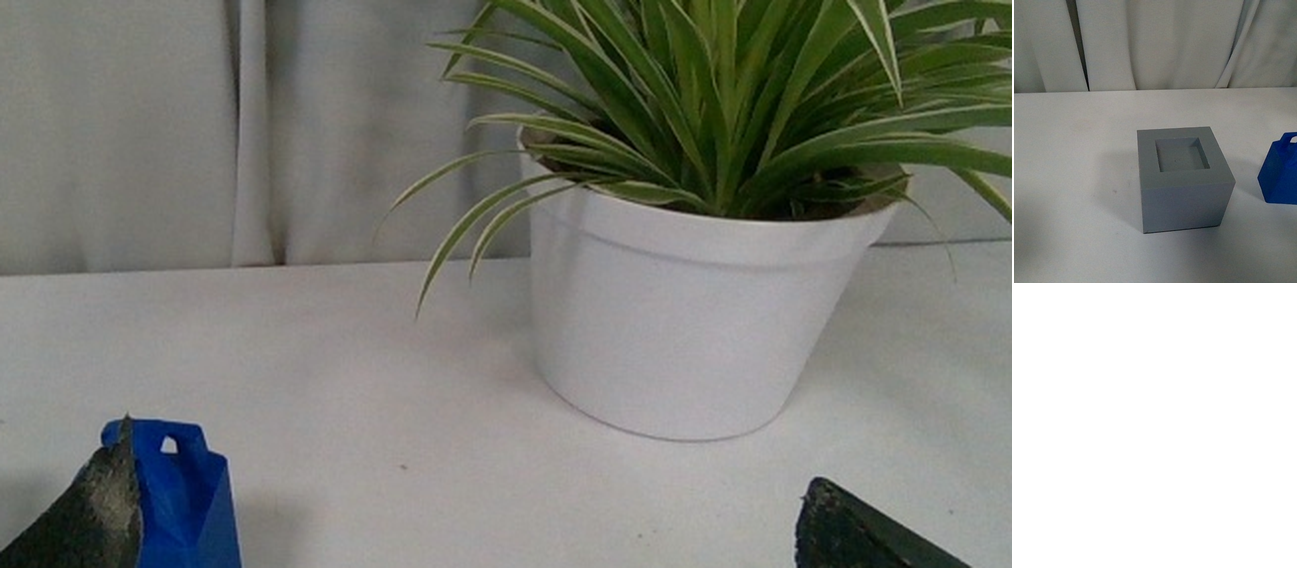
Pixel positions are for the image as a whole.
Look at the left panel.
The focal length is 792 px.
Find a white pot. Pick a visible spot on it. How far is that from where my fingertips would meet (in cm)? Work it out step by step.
Where the fingertips would meet: pixel (450, 495), depth ≈ 10.0 cm
White pot: pixel (686, 300), depth ≈ 34.7 cm
Forward = object depth − fingertip depth = 34.7 − 10.0 = 24.7 cm
Right of the fingertips ≈ 12.3 cm
Down from the fingertips ≈ -3.1 cm
Total distance = √(forward² + right² + down²) = √(24.7² + 12.3² + (-3.1)²) = 27.8 cm
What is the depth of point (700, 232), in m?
0.320
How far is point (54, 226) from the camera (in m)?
0.555
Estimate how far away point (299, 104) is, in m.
0.512
